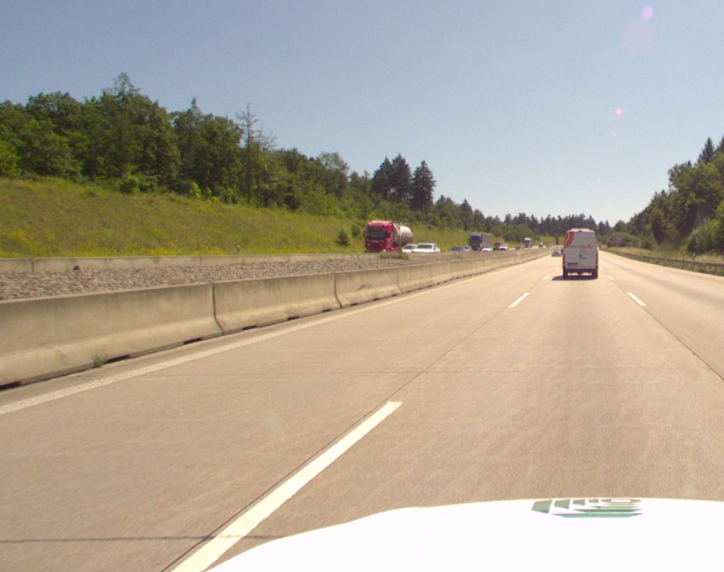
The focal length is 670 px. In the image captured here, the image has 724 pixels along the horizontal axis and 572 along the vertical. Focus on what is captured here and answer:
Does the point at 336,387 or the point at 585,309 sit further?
the point at 585,309

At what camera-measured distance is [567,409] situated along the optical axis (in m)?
6.18

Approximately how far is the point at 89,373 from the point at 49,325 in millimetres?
776

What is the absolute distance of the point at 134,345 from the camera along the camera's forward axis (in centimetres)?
1197

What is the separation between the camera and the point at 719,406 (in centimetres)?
571

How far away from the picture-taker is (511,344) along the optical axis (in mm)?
10870

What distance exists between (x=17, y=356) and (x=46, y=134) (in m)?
90.3

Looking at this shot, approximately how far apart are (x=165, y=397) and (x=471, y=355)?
3.89m

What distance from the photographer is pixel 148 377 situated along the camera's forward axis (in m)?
9.91

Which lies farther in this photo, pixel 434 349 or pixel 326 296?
pixel 326 296

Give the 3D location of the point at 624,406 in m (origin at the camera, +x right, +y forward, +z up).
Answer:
(2.49, 6.06, -1.17)

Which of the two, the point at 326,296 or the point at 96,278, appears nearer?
the point at 96,278

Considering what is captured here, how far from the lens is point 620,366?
324 inches

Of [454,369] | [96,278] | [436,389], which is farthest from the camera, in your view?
[96,278]

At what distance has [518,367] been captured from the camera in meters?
8.53

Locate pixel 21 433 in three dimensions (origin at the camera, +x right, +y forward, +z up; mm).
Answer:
(-2742, 7157, -1241)

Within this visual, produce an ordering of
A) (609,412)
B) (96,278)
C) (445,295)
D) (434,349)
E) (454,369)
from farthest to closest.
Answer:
(445,295)
(96,278)
(434,349)
(454,369)
(609,412)

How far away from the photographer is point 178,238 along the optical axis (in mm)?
61947

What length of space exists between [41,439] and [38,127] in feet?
306

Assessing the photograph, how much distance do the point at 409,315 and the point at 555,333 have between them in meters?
5.19

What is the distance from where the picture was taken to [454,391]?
24.3 feet

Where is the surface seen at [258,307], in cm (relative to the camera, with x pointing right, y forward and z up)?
(-195, 1595, -43)

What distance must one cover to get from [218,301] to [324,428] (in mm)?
8537
